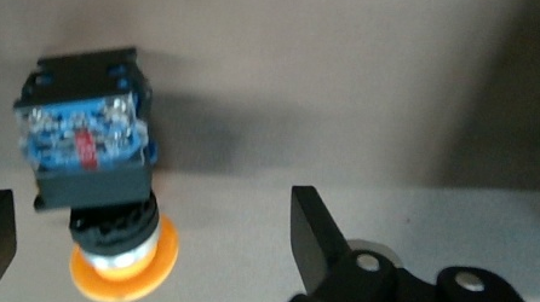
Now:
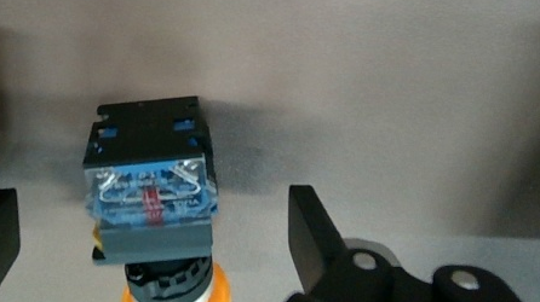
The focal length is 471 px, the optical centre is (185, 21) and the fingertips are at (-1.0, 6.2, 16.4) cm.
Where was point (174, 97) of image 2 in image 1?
[113, 50]
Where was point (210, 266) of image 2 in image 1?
[153, 215]
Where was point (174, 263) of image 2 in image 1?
[114, 209]
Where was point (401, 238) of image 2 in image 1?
[352, 194]
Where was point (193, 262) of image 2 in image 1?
[134, 209]
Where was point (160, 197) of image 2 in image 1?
[92, 139]
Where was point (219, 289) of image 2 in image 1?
[168, 240]
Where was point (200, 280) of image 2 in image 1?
[142, 227]
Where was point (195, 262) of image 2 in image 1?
[136, 209]
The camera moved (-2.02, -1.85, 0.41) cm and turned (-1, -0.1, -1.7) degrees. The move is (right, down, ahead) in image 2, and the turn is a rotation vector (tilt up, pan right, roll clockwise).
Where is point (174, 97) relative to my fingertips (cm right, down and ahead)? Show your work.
Match in image 1: (113, 50)
Lens distortion: small
Without the rotation = (113, 50) rotated by (1, 0.1, 1.7) degrees = (113, 40)
Shift in x = 113 - 174 = -61 px
Pixels from centre = 113 - 185 = -72 px
Depth = (focal length * move right - pixels from centre * move ahead) / shift = (471 * (-2.02) - (-72) * 0.41) / (-61) = (-951.42 - (-29.52)) / (-61) = -921.9 / (-61) = 15.1 cm
Right of the camera = (x - centre x) * depth / focal length = (174 - 185) * 15.1 / 471 = -0.4 cm
Down from the camera = (y - centre y) * depth / focal length = (97 - 21) * 15.1 / 471 = 2.4 cm
From the fingertips = (right, down, depth) - fingertips = (-0.4, 2.4, 15.1) - (-1.0, 6.2, 16.4) = (0.6, -3.8, -1.3) cm
Between the fingers? no
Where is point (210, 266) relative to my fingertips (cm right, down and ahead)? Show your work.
Match in image 1: (153, 215)
Lens distortion: small
Without the rotation = (153, 215) rotated by (1, 0.1, 1.7) degrees = (148, 204)
Shift in x = 148 - 210 = -62 px
Pixels from centre = 148 - 185 = -37 px
Depth = (focal length * move right - pixels from centre * move ahead) / shift = (471 * (-2.02) - (-37) * 0.41) / (-62) = (-951.42 - (-15.17)) / (-62) = -936.25 / (-62) = 15.1 cm
Right of the camera = (x - centre x) * depth / focal length = (210 - 185) * 15.1 / 471 = 0.8 cm
Down from the camera = (y - centre y) * depth / focal length = (266 - 21) * 15.1 / 471 = 7.9 cm
From the fingertips = (right, down, depth) - fingertips = (0.8, 7.9, 15.1) - (-1.0, 6.2, 16.4) = (1.8, 1.7, -1.3) cm
Between the fingers? maybe
